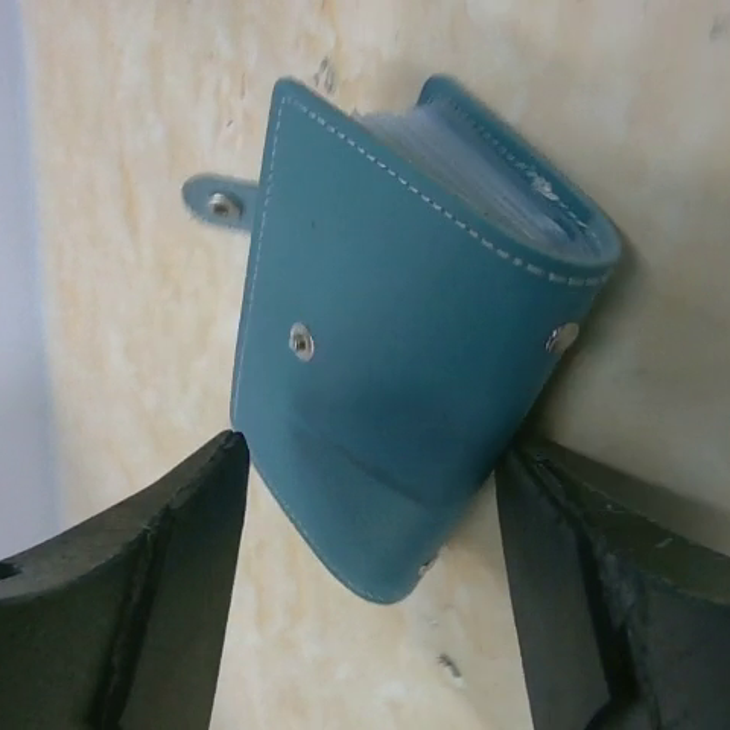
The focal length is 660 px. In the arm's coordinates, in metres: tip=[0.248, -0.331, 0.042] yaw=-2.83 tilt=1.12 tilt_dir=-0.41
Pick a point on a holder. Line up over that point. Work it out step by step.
Holder: at (400, 350)
Spot straight below the gripper: (371, 450)
Gap right in the image ≈ 0.017 m
Gap up in the image ≈ 0.026 m
Image right, in the arm's axes = (cos(yaw), sin(yaw)) = (cos(-2.83), sin(-2.83)) = (-0.952, -0.307)
Image up, in the arm's axes = (-sin(yaw), cos(yaw)) = (0.307, -0.952)
Move = gap right × image right + gap up × image up = 0.017 × (-0.952, -0.307) + 0.026 × (0.307, -0.952) = (-0.008, -0.030) m
Target = tip + move = (0.248, -0.331) + (-0.008, -0.030) = (0.240, -0.361) m
Distance to move = √((-0.008)² + (-0.030)²) = 0.031 m
Already lined up (within 0.02 m)? 0.031 ≥ 0.02, so no
